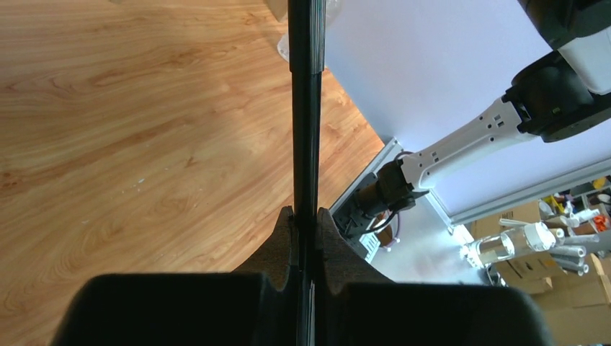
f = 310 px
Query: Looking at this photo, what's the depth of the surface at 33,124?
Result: 35.1 cm
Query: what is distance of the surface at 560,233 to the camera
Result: 222.1 cm
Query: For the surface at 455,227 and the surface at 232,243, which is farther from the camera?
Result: the surface at 455,227
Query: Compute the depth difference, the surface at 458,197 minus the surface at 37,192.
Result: 54.0 cm
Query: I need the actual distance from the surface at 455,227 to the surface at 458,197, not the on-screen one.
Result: 9.4 cm
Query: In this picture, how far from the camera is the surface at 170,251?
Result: 38.7 cm
